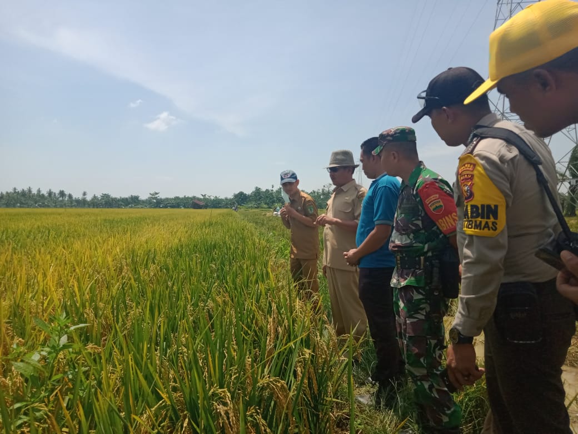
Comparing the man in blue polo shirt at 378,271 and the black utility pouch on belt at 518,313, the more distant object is the man in blue polo shirt.
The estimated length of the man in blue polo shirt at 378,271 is 1.59 m.
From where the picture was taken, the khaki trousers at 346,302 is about 2.63 m away.
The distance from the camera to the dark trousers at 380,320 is 2.15 m.
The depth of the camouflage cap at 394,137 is 1.86 m.
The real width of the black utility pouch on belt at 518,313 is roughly 0.15 m.
